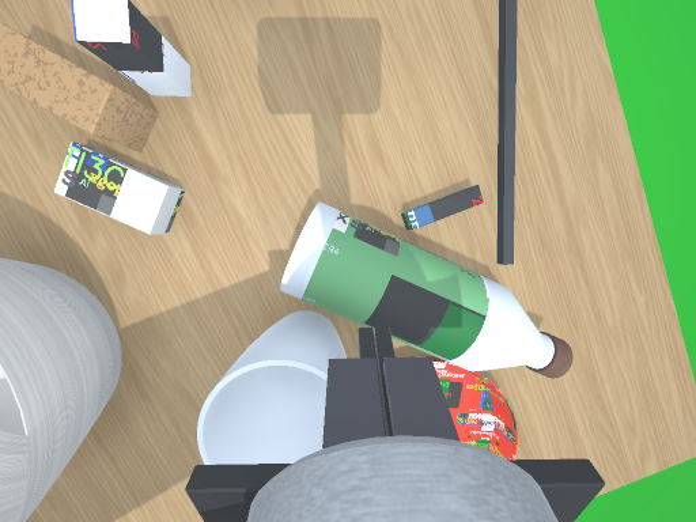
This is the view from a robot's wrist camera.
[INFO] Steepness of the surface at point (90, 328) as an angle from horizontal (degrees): 72
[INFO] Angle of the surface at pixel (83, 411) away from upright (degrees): 17
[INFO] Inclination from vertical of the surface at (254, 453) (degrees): 2
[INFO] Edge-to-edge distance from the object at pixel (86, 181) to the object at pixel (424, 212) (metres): 0.167
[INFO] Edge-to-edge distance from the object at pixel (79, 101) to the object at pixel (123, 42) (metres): 0.009
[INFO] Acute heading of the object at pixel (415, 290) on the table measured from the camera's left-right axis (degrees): 24
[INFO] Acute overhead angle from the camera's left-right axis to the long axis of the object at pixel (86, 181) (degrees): 25
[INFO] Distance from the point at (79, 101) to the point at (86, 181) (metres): 0.051
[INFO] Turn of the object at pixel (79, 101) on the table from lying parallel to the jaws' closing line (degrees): 30
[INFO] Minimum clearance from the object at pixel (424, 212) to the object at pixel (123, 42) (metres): 0.178
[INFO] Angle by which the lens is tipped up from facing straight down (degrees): 7
